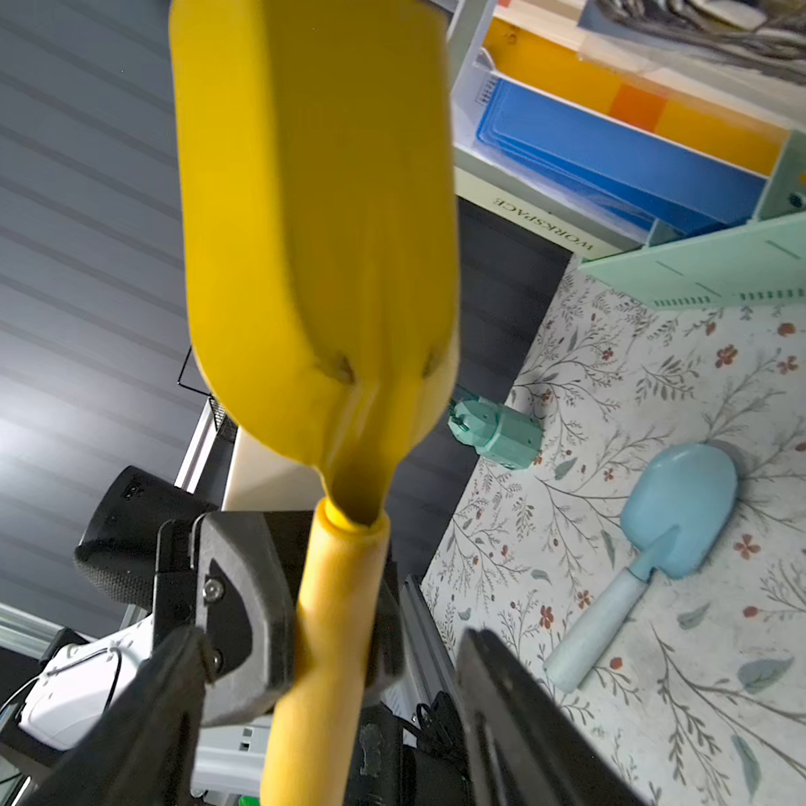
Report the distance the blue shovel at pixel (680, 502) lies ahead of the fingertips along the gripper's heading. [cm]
19.3 centimeters

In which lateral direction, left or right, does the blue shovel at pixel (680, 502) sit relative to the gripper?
right

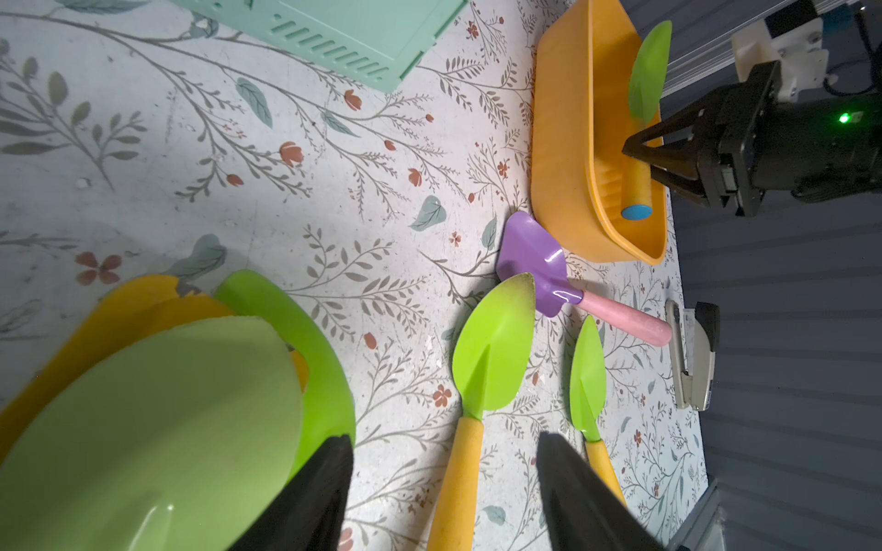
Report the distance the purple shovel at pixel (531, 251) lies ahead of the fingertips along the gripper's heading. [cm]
18.7 centimeters

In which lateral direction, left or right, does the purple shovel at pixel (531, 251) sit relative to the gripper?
right

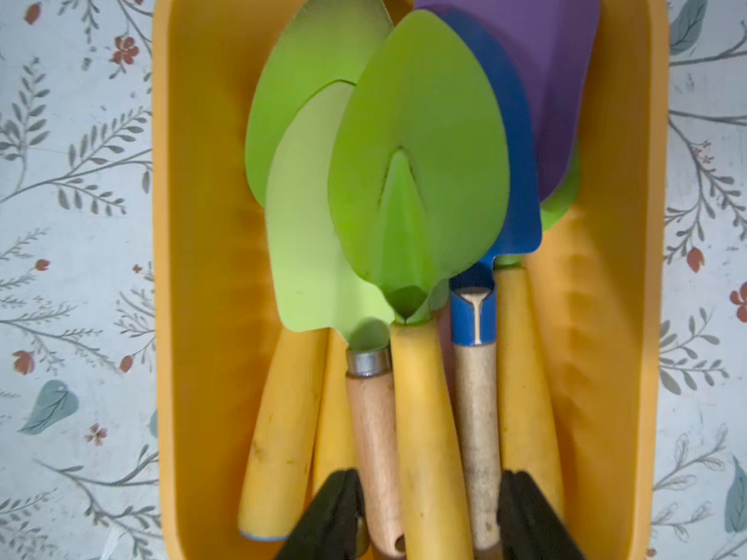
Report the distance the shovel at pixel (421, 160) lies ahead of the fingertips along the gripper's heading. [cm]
7.1 centimeters

